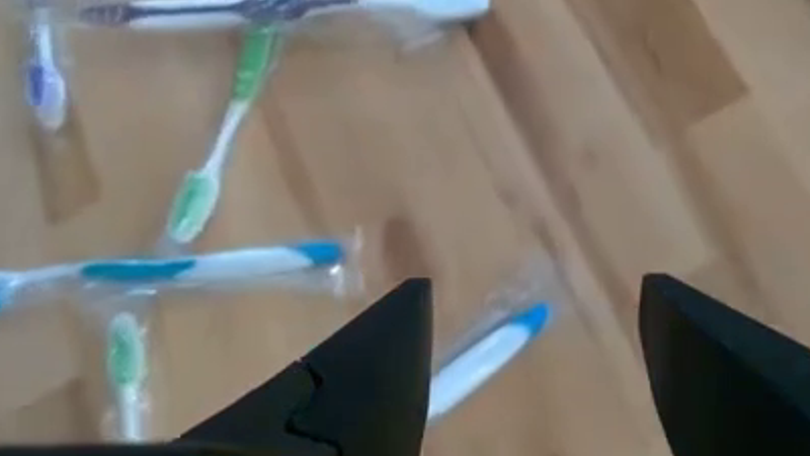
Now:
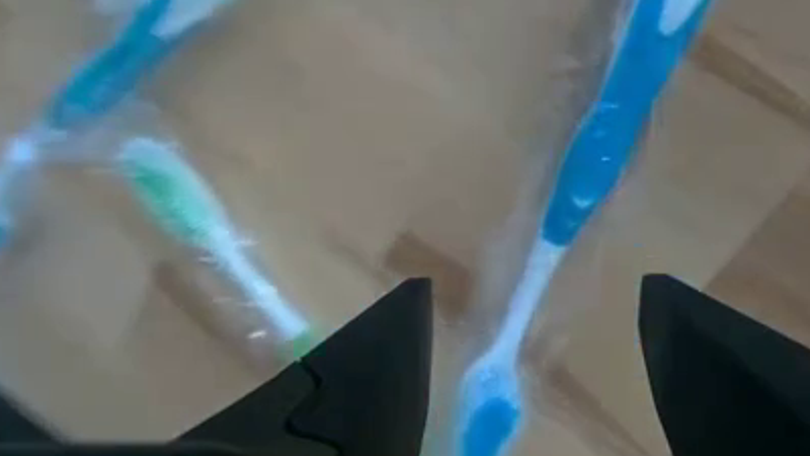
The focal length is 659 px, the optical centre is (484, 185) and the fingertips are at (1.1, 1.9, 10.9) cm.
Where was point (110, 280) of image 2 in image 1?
[41, 373]
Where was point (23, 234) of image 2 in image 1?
[9, 318]
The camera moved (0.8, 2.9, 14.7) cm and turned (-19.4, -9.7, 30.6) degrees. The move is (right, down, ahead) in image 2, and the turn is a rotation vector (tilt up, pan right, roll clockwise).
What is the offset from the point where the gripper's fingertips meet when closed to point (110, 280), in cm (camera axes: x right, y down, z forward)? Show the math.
Same point in image 1: (41, 373)
Lens distortion: small
Without the rotation = (41, 373) rotated by (19.4, 9.7, -30.6) degrees = (287, 290)
Parallax in x = 287 − 110 = 177 px
Pixels from centre = 287 − 484 = -197 px
Depth = (focal length × move right − pixels from centre × move ahead) ÷ parallax = (659 × 0.8 − (-197) × 14.7) ÷ 177 = (527.2 − (-2895.9)) ÷ 177 = 3423.1 ÷ 177 = 19.3 cm
Right of the camera = (x − centre x) × depth ÷ focal length = (110 − 484) × 19.3 ÷ 659 = -11.0 cm
Down from the camera = (y − centre y) × depth ÷ focal length = (280 − 185) × 19.3 ÷ 659 = 2.8 cm
From the fingertips = (right, down, depth) − fingertips = (-11.0, 2.8, 19.3) − (1.1, 1.9, 10.9) = (-12.1, 0.9, 8.4) cm
Would the fingertips close on that exact spot? no
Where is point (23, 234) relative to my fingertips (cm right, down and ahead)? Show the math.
Same point in image 1: (9, 318)
Lens distortion: small
Without the rotation = (9, 318) rotated by (19.4, 9.7, -30.6) degrees = (237, 266)
Parallax in x = 237 − 23 = 214 px
Pixels from centre = 237 − 484 = -247 px
Depth = (focal length × move right − pixels from centre × move ahead) ÷ parallax = (659 × 0.8 − (-247) × 14.7) ÷ 214 = (527.2 − (-3630.9)) ÷ 214 = 4158.1 ÷ 214 = 19.4 cm
Right of the camera ≈ -13.8 cm
Down from the camera ≈ 1.5 cm
From the fingertips = (right, down, depth) − fingertips = (-13.8, 1.5, 19.4) − (1.1, 1.9, 10.9) = (-14.9, -0.4, 8.5) cm
Would the fingertips close on that exact spot? no
